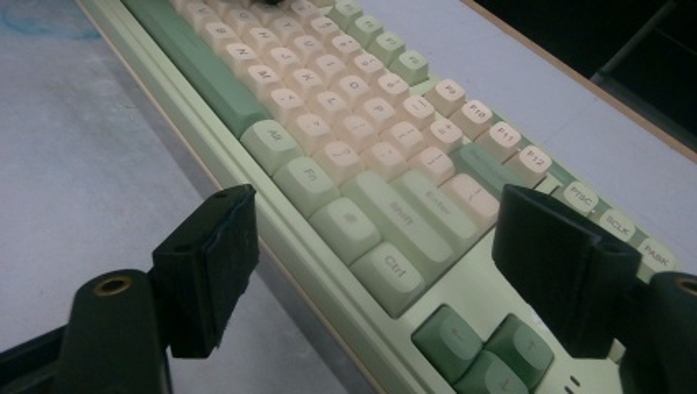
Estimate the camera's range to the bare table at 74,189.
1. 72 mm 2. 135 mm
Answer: 2
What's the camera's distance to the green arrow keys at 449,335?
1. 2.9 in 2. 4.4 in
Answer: 2
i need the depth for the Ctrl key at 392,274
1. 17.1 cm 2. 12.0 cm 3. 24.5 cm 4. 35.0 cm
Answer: 2
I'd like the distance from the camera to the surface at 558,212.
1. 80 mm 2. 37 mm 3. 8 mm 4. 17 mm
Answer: 1
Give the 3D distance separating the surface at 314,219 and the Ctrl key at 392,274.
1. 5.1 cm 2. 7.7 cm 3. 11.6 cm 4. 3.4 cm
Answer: 4
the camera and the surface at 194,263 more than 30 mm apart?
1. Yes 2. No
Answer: 1
